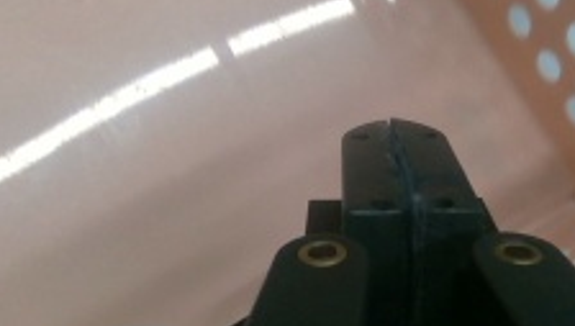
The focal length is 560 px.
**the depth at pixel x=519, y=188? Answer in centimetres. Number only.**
16.2

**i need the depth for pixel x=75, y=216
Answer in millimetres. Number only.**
159

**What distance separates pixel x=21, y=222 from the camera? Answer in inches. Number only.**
6.2

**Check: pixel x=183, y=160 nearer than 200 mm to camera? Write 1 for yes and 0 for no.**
1

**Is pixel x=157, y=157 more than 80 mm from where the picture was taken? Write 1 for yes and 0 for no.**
1

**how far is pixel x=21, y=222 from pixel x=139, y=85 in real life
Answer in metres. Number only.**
0.049

